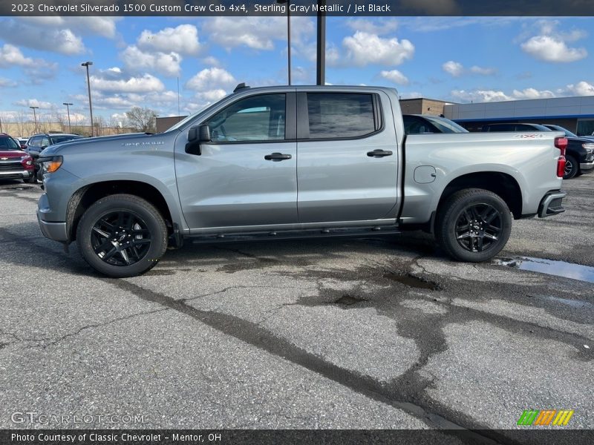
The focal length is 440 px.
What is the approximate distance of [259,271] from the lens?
16.7 ft

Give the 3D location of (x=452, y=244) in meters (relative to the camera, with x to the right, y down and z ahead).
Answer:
(1.85, 0.26, 5.27)

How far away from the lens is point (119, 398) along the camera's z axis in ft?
8.53

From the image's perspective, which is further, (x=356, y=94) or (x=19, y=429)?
(x=356, y=94)

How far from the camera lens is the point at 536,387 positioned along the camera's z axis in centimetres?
275

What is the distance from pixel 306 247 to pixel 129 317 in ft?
9.33

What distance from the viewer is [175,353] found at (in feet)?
10.3

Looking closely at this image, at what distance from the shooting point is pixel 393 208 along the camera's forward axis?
16.8ft

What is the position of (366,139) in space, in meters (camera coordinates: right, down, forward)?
(0.78, -0.94, 4.97)

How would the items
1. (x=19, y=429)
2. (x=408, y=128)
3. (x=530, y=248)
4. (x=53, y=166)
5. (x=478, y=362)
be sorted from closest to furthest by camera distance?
(x=19, y=429) → (x=478, y=362) → (x=53, y=166) → (x=530, y=248) → (x=408, y=128)

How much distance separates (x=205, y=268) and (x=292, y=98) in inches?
86.5

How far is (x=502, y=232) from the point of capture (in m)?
5.29

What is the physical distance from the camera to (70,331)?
349cm

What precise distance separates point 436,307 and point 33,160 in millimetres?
15783

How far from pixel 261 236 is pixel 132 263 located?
143cm

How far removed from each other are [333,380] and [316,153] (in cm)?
268

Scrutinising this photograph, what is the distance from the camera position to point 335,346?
324 cm

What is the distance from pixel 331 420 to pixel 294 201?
9.15 ft

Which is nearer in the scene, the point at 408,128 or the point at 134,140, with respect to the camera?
the point at 134,140

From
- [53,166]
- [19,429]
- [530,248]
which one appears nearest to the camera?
[19,429]

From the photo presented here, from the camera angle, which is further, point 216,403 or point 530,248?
point 530,248

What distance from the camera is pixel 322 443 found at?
7.33 feet

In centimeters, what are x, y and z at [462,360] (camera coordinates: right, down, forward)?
(114, 96, 306)
